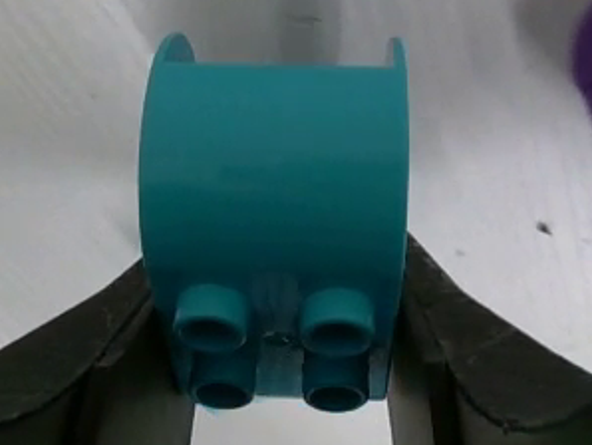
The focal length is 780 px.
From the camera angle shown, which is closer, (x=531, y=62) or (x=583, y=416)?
(x=583, y=416)

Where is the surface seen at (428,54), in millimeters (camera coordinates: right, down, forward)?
(23, -30, 135)

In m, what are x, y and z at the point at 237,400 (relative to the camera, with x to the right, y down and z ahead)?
(-0.009, 0.026, 0.118)

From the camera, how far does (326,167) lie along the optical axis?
3.78 inches

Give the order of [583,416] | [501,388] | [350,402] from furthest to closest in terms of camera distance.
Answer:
[350,402], [501,388], [583,416]

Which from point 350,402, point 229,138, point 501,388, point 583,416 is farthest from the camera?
point 350,402

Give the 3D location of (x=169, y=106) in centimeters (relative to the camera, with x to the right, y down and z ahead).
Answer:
(-1.6, -1.5, 9.8)

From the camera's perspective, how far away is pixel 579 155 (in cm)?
15.3

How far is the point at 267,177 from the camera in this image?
9.6 centimetres

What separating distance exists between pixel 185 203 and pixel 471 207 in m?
0.086

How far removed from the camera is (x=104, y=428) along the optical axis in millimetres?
85

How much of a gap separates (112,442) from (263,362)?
3.2 cm

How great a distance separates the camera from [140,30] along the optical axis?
0.133 meters

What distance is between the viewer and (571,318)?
0.196m

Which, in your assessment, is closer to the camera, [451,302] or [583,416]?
[583,416]

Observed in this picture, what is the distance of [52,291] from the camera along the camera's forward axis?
192mm

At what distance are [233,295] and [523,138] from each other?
0.075 metres

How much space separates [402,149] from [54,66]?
0.074m

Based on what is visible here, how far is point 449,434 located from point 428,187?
95mm

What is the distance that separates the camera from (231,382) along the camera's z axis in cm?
11.3

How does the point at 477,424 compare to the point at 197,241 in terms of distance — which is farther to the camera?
the point at 197,241

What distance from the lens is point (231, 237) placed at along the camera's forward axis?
0.322 ft

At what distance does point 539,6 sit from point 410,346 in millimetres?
65
